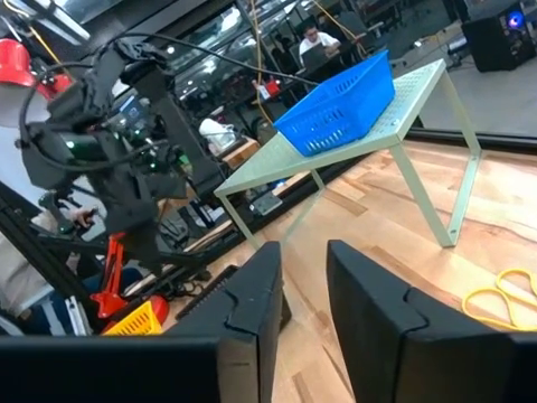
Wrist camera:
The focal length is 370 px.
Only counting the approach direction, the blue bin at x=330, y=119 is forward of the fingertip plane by 31.9 cm.
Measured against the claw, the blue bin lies right.
